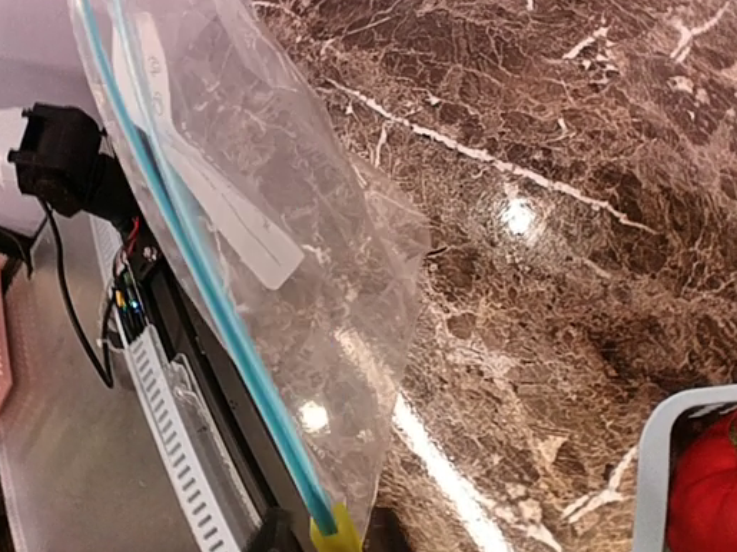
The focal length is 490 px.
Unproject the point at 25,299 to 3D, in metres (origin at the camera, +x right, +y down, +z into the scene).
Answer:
(-0.497, 0.034, 0.589)

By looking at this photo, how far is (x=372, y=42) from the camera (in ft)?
1.228

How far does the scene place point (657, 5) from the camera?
10.12 inches

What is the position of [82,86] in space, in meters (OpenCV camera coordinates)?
(-0.379, -0.257, 0.545)

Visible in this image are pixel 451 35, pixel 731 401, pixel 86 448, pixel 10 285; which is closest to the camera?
pixel 731 401

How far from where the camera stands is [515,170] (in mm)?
283

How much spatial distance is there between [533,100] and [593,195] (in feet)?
0.252

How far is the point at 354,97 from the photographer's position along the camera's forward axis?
36.6 cm

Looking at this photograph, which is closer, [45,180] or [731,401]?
[731,401]

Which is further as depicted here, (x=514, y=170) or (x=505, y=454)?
(x=514, y=170)

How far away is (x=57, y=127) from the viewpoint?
0.360 meters

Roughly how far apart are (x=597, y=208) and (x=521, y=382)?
0.342 feet

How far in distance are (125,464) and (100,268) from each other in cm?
22.2

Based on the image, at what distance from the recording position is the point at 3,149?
33.2 cm

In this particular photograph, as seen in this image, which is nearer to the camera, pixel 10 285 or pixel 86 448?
pixel 86 448

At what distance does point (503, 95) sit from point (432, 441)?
8.67 inches

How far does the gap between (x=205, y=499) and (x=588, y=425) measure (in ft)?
0.885

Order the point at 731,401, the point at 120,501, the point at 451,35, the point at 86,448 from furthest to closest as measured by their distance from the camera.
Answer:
1. the point at 86,448
2. the point at 120,501
3. the point at 451,35
4. the point at 731,401

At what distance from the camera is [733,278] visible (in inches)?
8.04

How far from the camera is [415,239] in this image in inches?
11.91

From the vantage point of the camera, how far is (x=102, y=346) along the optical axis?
1.423 ft

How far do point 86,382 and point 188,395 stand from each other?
0.174 metres

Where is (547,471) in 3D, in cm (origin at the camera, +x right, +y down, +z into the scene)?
(9.3, 9.9, 22.7)
